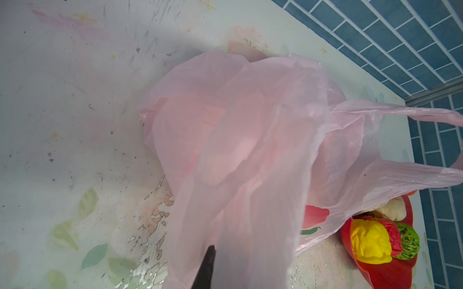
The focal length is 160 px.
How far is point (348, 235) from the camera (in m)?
0.276
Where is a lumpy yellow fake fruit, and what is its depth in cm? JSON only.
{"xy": [372, 248], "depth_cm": 26.9}
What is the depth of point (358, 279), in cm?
34.0
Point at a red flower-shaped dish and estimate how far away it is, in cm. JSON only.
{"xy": [389, 275], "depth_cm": 31.0}
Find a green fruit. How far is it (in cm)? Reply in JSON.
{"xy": [410, 239], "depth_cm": 30.9}
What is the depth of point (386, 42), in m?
0.459
